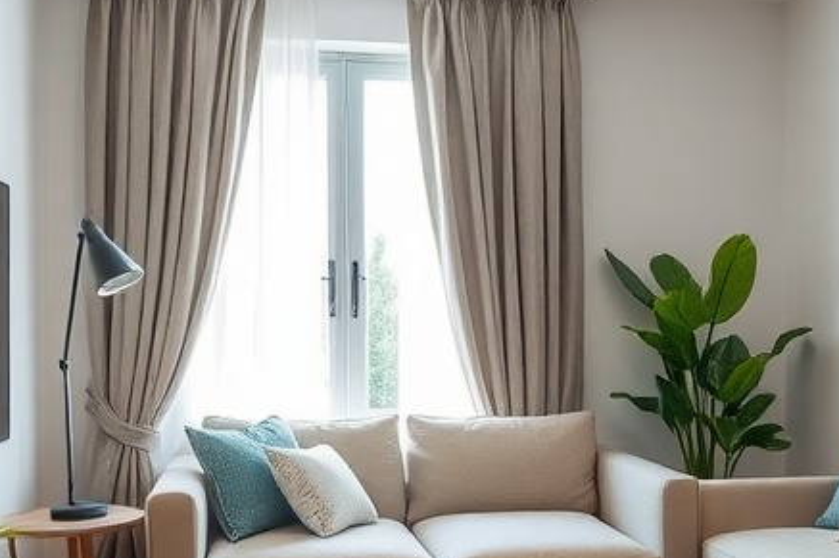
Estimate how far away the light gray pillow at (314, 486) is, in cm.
439.5
